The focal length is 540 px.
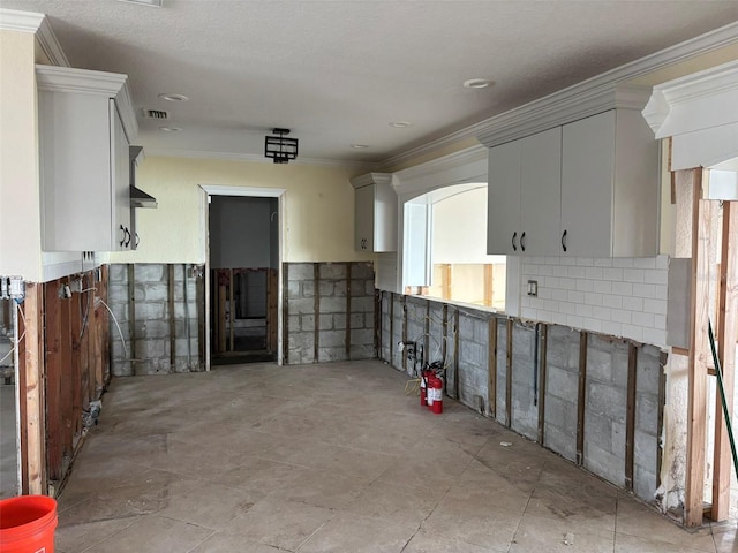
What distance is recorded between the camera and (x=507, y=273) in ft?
15.0

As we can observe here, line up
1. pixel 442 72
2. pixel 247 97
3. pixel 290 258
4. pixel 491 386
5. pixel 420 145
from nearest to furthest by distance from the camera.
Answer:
pixel 442 72 < pixel 247 97 < pixel 491 386 < pixel 420 145 < pixel 290 258

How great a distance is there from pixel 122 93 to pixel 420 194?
347cm

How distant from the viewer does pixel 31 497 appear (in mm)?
2604

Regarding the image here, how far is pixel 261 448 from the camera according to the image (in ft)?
13.8

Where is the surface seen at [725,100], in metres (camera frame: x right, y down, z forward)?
(1.75, -0.86, 2.64)

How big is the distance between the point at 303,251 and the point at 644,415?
4.65 meters

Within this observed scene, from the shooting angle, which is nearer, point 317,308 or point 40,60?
point 40,60

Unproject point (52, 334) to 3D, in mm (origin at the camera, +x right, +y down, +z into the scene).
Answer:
(-1980, 364, 3361)

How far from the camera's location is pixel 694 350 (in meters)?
2.96

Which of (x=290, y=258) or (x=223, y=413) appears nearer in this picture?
(x=223, y=413)

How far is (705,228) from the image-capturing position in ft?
9.62

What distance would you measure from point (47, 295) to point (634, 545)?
11.8ft

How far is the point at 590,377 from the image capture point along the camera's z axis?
3.72 metres

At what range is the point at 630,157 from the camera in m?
3.09

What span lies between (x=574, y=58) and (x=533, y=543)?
108 inches

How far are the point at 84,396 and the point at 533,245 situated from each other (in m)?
3.89

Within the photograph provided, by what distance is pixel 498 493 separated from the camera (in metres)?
3.45

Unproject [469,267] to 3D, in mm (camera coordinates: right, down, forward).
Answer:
(1369, -117, 7289)

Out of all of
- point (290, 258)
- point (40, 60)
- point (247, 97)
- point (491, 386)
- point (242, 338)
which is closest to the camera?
point (40, 60)

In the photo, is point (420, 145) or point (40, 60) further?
point (420, 145)

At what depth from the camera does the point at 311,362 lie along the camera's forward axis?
7.13 metres

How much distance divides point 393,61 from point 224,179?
392cm
